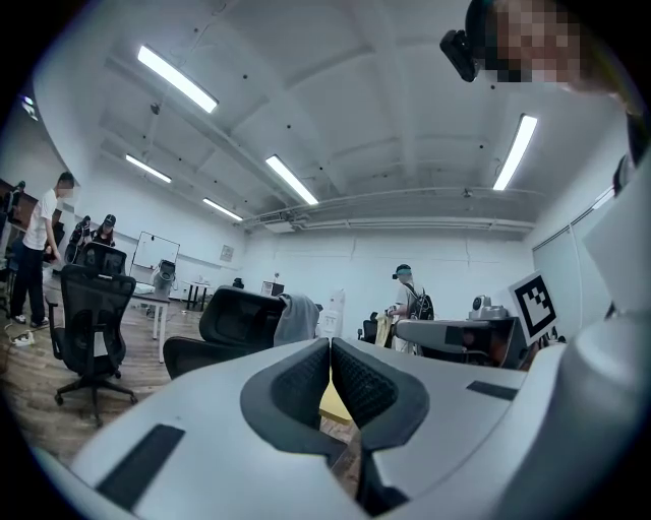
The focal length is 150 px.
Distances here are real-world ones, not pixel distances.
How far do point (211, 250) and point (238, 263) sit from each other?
3.911 ft

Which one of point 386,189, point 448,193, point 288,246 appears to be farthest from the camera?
point 288,246

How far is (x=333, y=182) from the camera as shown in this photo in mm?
3252

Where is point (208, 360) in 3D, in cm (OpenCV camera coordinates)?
(-29.4, 24.6, 28.3)

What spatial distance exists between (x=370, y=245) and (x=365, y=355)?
3733mm

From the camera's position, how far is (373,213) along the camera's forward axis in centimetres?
346.8

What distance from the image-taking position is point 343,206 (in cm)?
370.0

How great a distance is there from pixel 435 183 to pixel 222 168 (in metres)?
5.03

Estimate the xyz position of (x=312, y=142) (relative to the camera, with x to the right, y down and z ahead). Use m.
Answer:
(-0.272, -2.203, 2.439)

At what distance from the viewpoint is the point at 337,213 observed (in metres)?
3.85

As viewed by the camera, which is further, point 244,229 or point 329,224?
point 244,229

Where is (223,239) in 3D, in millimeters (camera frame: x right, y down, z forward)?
(-3690, -769, 4821)

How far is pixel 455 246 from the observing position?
278.2 centimetres

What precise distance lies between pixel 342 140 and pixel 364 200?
4.898ft

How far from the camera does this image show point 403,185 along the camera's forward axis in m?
3.15

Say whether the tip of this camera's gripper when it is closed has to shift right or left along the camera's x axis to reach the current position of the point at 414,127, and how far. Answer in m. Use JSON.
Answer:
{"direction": "right", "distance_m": 1.379}

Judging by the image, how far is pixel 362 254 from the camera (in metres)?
3.66

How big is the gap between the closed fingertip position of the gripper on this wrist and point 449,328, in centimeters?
12.7

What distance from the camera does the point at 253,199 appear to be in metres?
4.23

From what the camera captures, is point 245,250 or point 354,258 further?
point 245,250

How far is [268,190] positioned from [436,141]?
12.986 ft

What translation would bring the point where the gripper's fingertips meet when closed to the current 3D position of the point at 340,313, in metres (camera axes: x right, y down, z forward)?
(0.285, 1.151, 3.285)

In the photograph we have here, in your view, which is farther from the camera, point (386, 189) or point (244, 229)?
point (244, 229)

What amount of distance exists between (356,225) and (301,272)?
1.96m

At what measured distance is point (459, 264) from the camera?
8.747 feet

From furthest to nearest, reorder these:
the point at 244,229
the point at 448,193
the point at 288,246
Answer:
1. the point at 244,229
2. the point at 288,246
3. the point at 448,193

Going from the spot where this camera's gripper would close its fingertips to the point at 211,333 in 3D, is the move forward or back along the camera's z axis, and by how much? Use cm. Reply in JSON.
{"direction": "forward", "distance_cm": 20.6}
